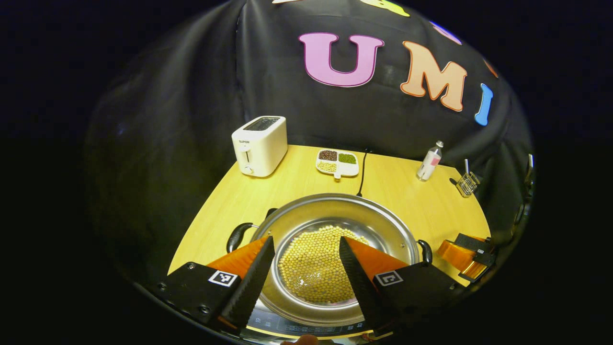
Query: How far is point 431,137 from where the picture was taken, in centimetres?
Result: I'd say 50.3cm.
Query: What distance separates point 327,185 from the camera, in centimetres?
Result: Its depth is about 41.9cm.
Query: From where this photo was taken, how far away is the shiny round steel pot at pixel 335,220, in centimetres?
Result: The shiny round steel pot at pixel 335,220 sits about 26.4cm away.
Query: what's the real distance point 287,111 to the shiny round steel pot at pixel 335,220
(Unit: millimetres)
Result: I'd say 543mm.
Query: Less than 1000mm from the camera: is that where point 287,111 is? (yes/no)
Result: yes
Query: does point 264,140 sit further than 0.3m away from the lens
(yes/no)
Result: yes
